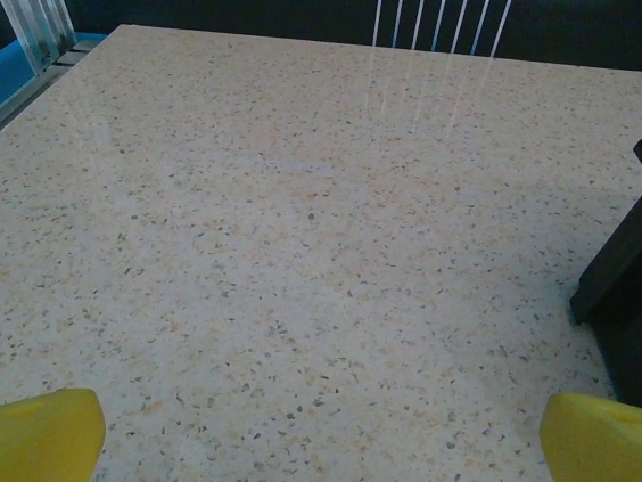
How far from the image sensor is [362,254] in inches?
9.27

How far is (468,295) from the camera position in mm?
219

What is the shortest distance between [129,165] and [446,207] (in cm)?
19.9

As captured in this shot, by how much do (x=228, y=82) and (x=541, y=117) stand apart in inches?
9.76

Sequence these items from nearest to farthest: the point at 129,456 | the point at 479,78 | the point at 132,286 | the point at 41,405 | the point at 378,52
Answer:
1. the point at 41,405
2. the point at 129,456
3. the point at 132,286
4. the point at 479,78
5. the point at 378,52

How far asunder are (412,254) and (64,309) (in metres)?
0.17

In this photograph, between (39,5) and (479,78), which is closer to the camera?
(479,78)

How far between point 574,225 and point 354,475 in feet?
0.64

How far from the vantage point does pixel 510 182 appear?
11.23 inches

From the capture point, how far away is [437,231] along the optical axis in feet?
0.82

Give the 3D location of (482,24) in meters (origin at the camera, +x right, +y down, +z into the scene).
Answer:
(0.145, -0.194, 0.402)

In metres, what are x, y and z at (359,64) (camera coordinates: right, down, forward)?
(0.034, -0.155, 0.394)

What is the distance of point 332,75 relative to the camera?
0.38 metres

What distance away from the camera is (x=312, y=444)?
6.51 inches

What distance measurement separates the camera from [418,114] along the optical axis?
0.34m

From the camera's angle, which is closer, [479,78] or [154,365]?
[154,365]

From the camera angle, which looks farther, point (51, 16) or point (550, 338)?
point (51, 16)

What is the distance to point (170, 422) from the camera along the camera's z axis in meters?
0.17

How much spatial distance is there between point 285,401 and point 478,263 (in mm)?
125

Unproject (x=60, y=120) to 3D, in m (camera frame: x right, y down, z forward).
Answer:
(-0.186, -0.086, 0.313)

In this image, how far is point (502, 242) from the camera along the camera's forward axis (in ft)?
0.81

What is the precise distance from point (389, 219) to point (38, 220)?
197 millimetres

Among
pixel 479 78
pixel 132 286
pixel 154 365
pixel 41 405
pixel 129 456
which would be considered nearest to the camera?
pixel 41 405
